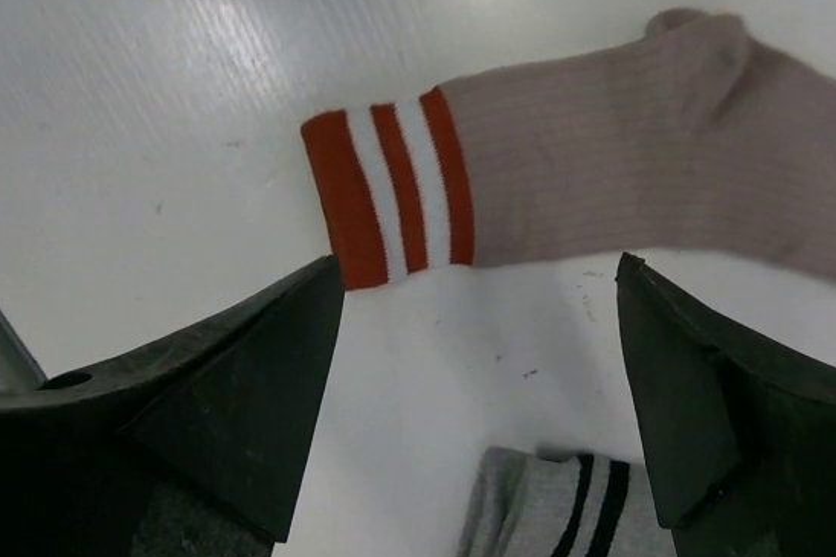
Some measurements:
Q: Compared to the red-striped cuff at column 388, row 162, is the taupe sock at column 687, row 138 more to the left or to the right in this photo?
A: right
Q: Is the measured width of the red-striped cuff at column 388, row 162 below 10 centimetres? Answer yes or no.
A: Yes.
